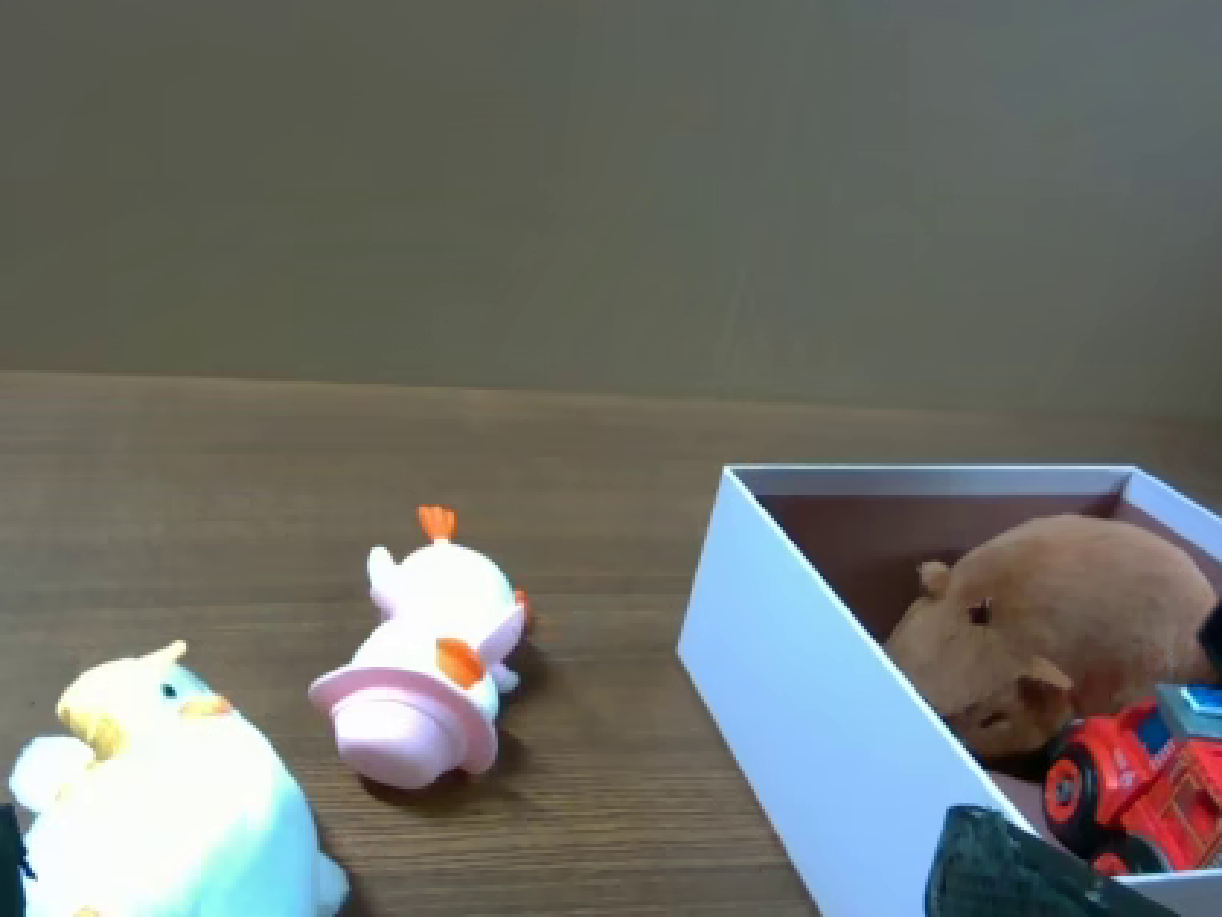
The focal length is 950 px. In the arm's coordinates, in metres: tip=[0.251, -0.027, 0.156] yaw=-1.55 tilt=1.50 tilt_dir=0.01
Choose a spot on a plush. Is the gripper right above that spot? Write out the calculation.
Plush: at (1045, 630)
Spot straight below the gripper: below the image
Error right in the image ≈ 0.204 m
Error up in the image ≈ 0.195 m
Image right, in the arm's axes = (cos(yaw), sin(yaw)) = (cos(-1.55), sin(-1.55)) = (0.021, -1.000)
Image up, in the arm's axes = (-sin(yaw), cos(yaw)) = (1.000, 0.021)
Move = error right × image right + error up × image up = 0.204 × (0.021, -1.000) + 0.195 × (1.000, 0.021) = (0.199, -0.200) m
Target = tip + move = (0.251, -0.027) + (0.199, -0.200) = (0.450, -0.227) m
Distance to move = √(0.199² + (-0.200)²) = 0.282 m
Lined up (within 0.02 m)? 0.282 ≥ 0.02, so no
